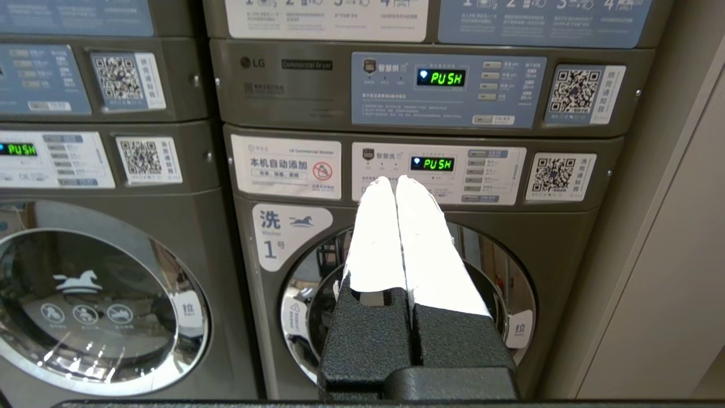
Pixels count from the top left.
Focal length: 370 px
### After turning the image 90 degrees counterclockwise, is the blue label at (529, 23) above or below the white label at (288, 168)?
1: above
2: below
1: above

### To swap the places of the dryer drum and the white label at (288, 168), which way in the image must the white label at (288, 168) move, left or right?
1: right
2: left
1: right

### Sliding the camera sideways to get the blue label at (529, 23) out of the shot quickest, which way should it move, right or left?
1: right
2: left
2: left

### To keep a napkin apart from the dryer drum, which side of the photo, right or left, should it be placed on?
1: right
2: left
2: left

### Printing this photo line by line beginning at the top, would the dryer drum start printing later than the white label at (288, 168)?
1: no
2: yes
2: yes

